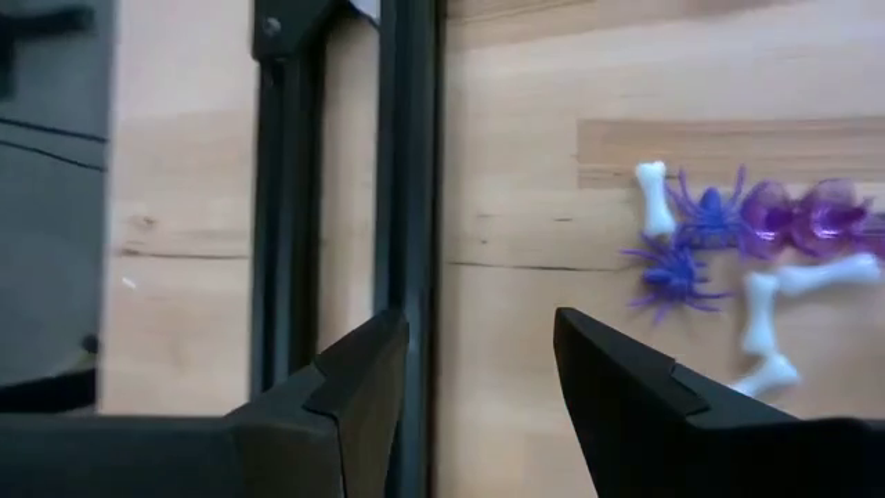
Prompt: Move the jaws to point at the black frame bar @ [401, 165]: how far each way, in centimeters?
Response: left by 2.7 cm, up by 2.9 cm

